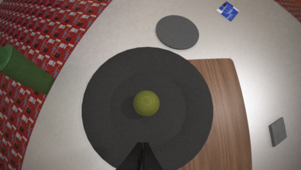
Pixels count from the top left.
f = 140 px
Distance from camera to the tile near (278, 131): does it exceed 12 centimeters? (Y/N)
Y
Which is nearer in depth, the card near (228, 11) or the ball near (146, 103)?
the ball
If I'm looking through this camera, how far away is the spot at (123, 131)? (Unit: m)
0.238 meters
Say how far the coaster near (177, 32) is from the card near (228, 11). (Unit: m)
0.207 meters
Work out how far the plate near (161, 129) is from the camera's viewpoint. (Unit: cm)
24.1 centimeters
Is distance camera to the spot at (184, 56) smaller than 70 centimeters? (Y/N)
Y
